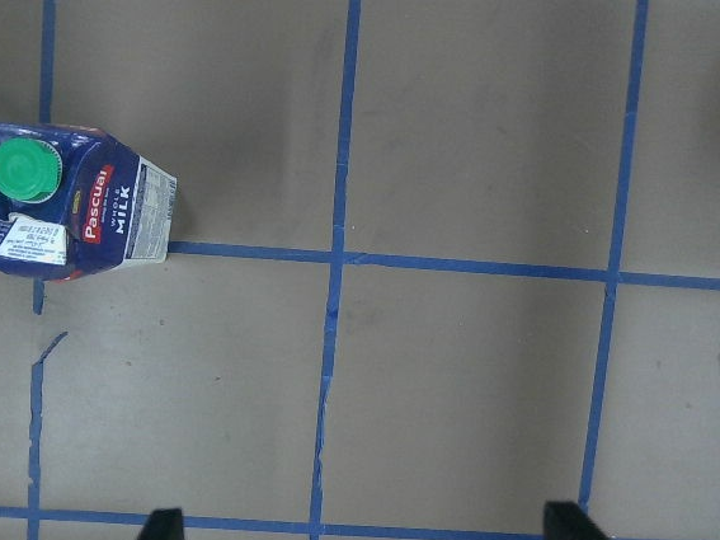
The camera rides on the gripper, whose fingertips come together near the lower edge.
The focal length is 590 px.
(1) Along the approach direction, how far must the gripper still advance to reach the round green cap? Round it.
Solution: 6 inches
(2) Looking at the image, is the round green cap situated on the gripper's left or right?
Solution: left
